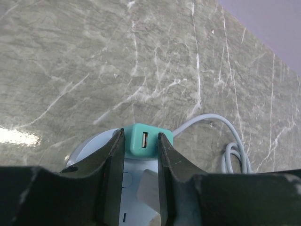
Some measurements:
Report the depth value at the mint-green USB adapter block near (142, 141). Answer in centimeters.
Answer: 14.8 centimetres
